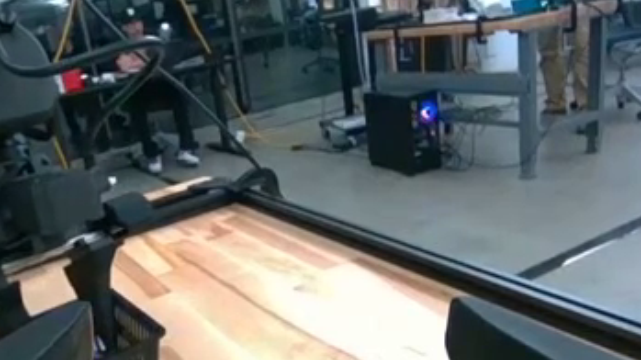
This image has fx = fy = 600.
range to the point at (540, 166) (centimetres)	367
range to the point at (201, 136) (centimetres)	491
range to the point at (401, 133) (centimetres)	367
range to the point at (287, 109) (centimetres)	500
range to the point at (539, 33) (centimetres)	356
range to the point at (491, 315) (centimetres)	10
